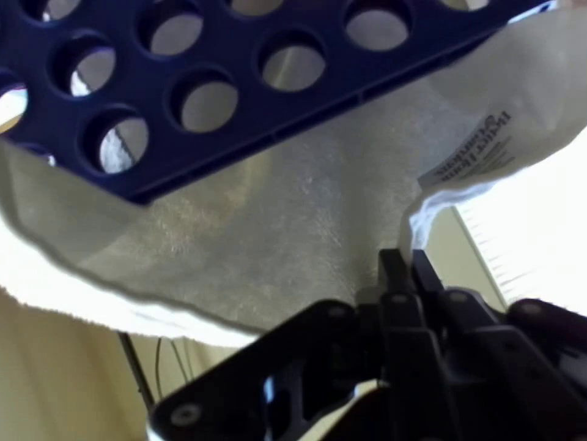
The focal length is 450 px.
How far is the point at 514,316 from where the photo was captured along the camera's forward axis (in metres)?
0.116

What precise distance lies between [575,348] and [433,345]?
0.122 ft

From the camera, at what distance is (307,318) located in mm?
117

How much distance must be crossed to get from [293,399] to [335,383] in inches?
0.88

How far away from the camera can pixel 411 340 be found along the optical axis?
9.8 centimetres

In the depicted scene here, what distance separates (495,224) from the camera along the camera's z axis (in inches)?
42.43

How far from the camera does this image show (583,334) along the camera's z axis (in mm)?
104

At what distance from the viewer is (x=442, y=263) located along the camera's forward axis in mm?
1120

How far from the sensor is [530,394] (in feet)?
0.262

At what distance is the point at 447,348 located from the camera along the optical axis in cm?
11.5

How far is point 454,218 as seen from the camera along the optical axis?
3.624 ft

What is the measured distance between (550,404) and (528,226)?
3.643 feet

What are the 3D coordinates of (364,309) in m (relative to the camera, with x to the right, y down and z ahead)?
(0.021, 0.026, 0.130)

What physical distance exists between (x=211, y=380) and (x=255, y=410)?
1.2 cm

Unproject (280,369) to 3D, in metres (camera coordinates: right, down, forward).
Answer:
(-0.003, 0.032, 0.097)

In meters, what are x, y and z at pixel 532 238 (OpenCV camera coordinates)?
(0.579, 0.044, 1.051)

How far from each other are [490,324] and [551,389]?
1.12 inches
